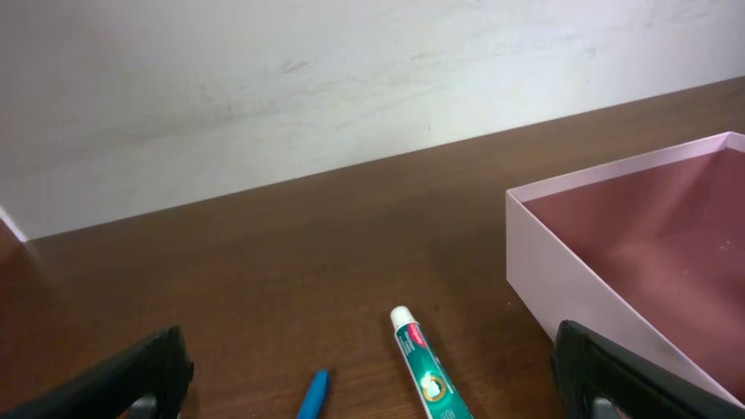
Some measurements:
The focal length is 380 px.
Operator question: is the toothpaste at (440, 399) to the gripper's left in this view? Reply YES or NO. NO.
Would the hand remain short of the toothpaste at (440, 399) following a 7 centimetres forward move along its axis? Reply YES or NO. YES.
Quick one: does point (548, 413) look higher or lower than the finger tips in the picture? Lower.
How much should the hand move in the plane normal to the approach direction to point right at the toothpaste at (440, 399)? 4.2 centimetres to the right; 13.7 centimetres down.
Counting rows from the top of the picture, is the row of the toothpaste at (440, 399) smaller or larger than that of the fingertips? Larger.
